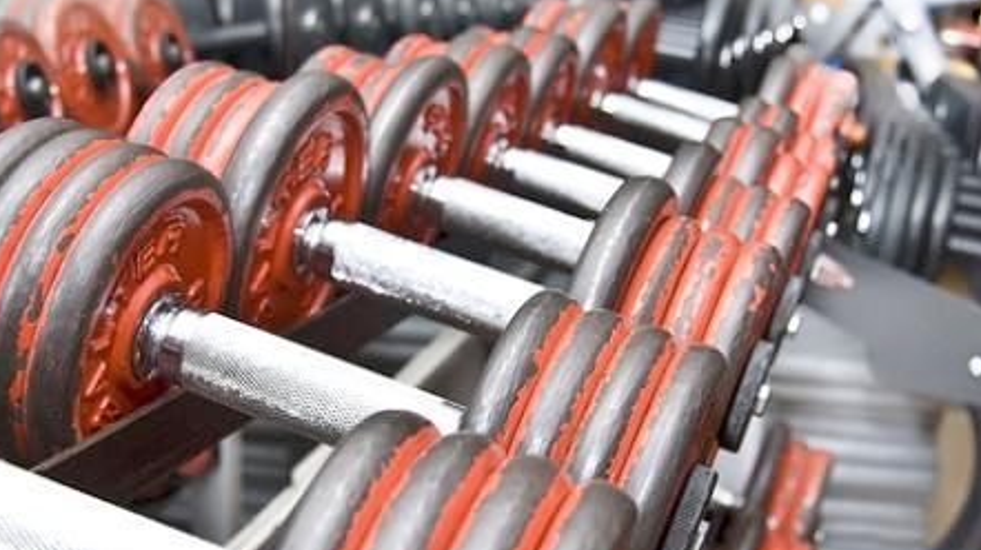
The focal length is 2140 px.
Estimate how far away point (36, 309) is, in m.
0.886
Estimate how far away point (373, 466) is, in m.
0.692
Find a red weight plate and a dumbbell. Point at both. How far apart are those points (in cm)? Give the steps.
Red weight plate: at (109, 298), depth ≈ 92.2 cm
Dumbbell: at (152, 329), depth ≈ 95.0 cm
Gap in the image plane ≈ 2.2 cm
Depth gap = 95.0 − 92.2 = 2.8 cm
Distance = √(gap in the image plane² + depth gap²) = √(2.2² + 2.8²) = 3.6 cm
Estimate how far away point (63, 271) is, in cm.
88.4
